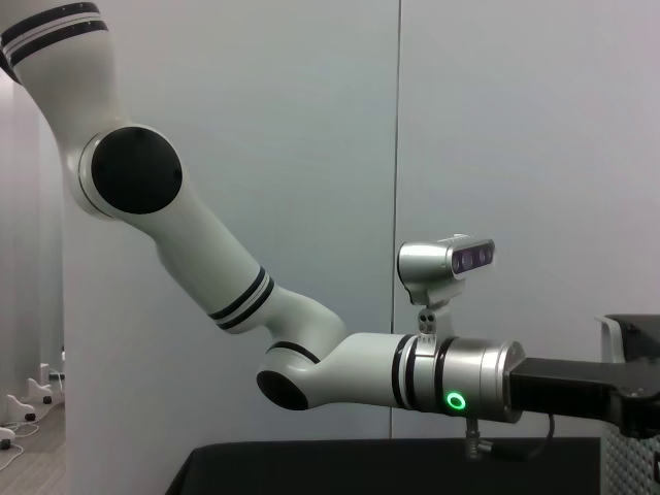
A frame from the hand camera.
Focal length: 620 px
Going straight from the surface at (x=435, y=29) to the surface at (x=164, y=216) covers 46.3cm.
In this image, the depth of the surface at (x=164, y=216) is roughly 44.8cm.
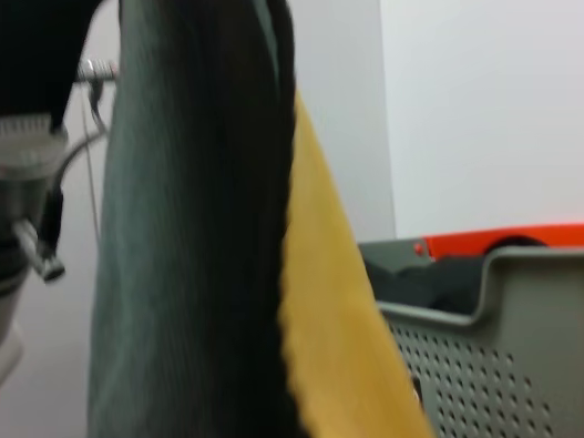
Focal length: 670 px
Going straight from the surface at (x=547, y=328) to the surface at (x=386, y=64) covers 63.3cm.
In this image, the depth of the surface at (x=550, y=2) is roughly 66.3cm.
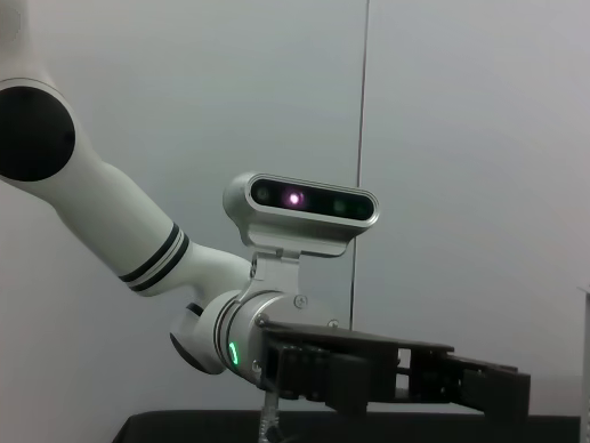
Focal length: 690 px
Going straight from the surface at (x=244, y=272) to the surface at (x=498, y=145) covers 40.1cm.
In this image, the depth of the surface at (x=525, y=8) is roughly 76.4cm.
